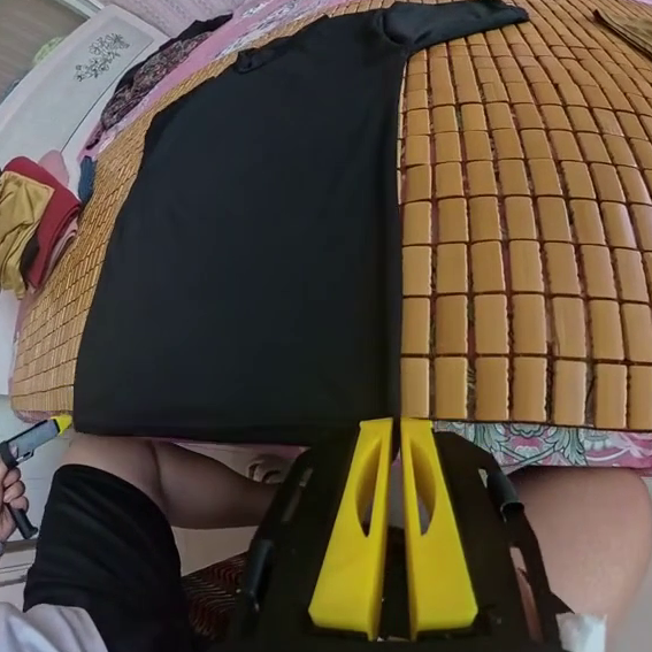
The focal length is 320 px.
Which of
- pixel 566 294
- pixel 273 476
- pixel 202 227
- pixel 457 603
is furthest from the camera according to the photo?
pixel 273 476

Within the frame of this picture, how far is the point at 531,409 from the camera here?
0.172 metres

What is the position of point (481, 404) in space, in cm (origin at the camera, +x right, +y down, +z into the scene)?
(10.0, 4.7, 18.9)

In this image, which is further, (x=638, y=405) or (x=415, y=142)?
(x=415, y=142)

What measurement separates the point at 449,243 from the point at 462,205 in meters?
0.037

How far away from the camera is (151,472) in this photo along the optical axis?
0.506m

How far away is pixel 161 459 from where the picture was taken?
54.6 centimetres

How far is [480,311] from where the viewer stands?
208mm

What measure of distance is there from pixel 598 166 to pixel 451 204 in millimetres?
138

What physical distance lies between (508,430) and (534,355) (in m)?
0.056

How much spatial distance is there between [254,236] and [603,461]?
372 millimetres

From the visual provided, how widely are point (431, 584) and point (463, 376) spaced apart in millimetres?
169

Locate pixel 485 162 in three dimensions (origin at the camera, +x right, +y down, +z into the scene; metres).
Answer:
(0.127, -0.150, 0.249)

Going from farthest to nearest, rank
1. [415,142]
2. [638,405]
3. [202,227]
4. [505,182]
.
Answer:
[202,227]
[415,142]
[505,182]
[638,405]

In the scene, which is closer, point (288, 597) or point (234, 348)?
point (288, 597)

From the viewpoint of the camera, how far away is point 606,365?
0.156 m

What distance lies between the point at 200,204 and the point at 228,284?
15.7cm

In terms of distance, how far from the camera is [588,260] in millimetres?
184

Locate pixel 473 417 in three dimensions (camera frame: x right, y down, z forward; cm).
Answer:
(9.6, 5.7, 19.1)

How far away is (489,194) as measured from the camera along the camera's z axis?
237 millimetres

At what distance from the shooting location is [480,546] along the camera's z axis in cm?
5.4

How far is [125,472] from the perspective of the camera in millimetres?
454

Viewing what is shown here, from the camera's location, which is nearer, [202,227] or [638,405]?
[638,405]
